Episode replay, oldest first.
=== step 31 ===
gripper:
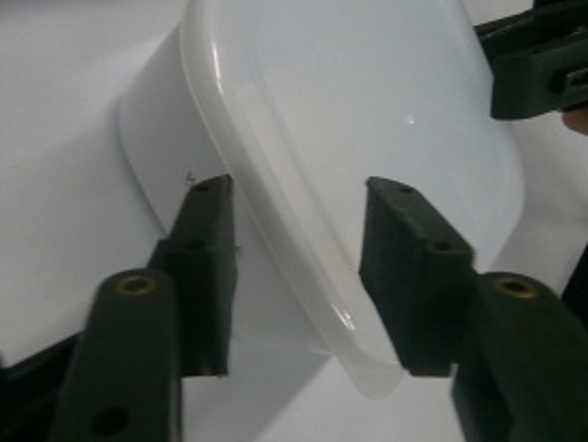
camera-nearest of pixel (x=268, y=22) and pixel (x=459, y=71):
Pixel (x=268, y=22)
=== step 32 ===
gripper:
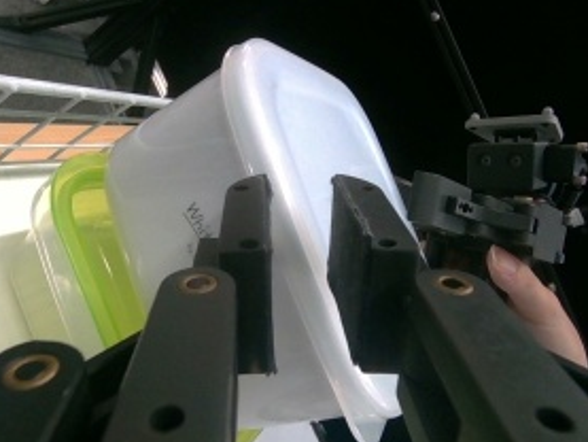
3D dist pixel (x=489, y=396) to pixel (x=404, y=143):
108.4 centimetres
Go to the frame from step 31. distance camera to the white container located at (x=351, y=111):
12.0 centimetres
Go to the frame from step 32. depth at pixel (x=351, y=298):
8.9 centimetres
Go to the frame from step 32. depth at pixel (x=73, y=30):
146.8 centimetres
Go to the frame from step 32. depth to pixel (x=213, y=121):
13.6 centimetres
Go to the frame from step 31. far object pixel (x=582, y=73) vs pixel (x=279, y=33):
Pixel (x=582, y=73)
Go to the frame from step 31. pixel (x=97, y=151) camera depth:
13.8 centimetres
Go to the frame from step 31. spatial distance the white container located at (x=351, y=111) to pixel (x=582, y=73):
9.7 centimetres
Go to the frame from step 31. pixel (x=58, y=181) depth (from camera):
13.0 centimetres
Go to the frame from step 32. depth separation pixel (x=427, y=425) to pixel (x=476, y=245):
22.1 centimetres
